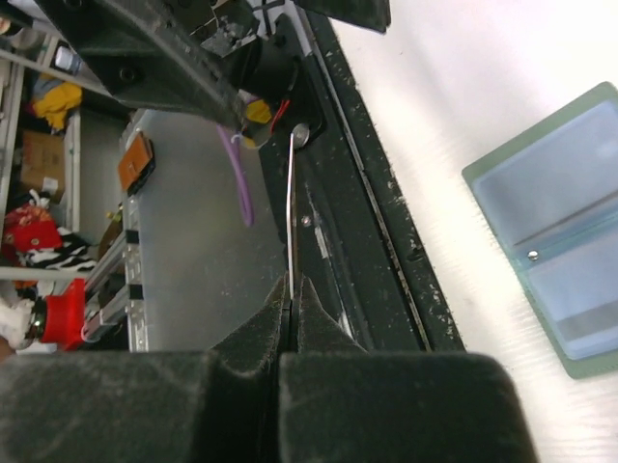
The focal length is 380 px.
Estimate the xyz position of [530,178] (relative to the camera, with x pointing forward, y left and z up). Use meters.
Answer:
(0.256, -0.149, 0.037)

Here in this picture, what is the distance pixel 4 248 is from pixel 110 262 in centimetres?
138.8

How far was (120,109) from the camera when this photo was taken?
2546mm

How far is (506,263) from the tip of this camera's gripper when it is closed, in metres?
0.186

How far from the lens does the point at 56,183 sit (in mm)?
2027

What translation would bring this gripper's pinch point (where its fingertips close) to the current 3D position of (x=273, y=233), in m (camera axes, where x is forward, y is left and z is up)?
(0.305, 0.039, 0.019)

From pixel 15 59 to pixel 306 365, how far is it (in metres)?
2.780

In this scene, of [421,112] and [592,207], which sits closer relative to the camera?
[592,207]

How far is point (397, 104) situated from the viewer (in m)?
0.351

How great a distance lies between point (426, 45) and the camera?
1.106 feet

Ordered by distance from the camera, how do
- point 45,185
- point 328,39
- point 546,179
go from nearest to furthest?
point 546,179, point 328,39, point 45,185

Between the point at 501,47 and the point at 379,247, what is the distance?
0.187 m

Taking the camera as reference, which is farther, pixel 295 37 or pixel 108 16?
pixel 295 37

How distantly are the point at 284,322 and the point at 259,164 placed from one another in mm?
419

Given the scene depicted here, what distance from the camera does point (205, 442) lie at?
1.44 inches

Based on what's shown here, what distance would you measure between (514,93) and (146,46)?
25.8 centimetres

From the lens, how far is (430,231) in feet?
1.022

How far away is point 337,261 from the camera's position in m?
0.379

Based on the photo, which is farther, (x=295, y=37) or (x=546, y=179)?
(x=295, y=37)

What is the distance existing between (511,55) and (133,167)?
0.684 m

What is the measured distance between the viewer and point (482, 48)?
0.299 metres

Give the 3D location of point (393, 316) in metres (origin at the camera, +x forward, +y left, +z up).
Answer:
(0.328, -0.071, -0.072)

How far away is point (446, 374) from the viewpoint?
0.033 m

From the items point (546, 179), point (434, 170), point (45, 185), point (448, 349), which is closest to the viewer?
point (546, 179)

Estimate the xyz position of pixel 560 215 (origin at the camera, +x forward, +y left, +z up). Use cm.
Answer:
(23.9, -15.9, 1.2)

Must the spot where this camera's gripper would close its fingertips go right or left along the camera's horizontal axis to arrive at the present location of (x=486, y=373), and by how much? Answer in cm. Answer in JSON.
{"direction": "right", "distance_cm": 2.1}

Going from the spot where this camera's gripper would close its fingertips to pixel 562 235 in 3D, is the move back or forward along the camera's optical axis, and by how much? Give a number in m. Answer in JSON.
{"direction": "forward", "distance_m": 0.088}
